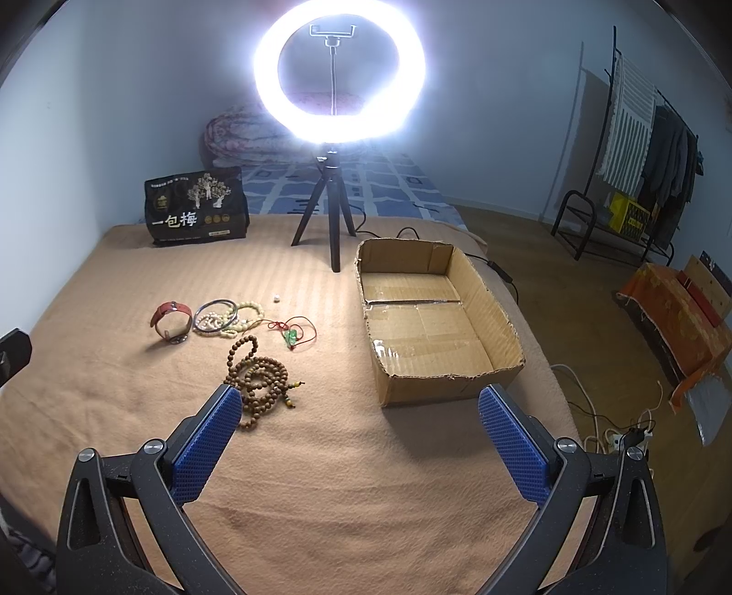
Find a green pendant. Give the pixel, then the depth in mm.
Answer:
[291,336], 354 mm

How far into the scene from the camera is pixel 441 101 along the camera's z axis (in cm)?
127.1

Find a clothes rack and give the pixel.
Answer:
[611,84]

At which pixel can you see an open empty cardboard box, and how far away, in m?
(429, 320), 0.391 m

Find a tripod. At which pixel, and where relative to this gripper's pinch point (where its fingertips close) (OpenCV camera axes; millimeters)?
(333, 183), offset (-46, -237, 306)

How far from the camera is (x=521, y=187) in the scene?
160.6cm

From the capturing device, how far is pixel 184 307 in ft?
1.078

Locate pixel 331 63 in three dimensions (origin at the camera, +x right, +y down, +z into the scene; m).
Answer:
(-0.044, -0.359, 0.304)

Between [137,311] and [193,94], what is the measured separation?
100.8 centimetres

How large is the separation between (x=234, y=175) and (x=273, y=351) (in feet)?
1.213

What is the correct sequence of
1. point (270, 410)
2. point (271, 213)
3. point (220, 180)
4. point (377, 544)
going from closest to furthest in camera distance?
point (377, 544) → point (270, 410) → point (220, 180) → point (271, 213)

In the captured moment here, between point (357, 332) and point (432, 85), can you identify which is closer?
point (357, 332)

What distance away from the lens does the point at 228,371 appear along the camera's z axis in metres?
0.298

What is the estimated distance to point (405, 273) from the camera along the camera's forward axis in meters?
0.472

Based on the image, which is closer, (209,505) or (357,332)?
(209,505)

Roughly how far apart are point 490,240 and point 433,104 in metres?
0.863

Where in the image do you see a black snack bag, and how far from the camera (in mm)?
(196,208), 485 mm

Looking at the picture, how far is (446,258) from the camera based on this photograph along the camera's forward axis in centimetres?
46.1

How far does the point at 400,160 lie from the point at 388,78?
1.060 metres

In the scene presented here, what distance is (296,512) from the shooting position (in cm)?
19.6

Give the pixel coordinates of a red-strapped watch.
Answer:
(172, 318)

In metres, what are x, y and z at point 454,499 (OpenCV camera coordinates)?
(0.091, 0.188, 0.212)

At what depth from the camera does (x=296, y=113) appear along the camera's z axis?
359mm
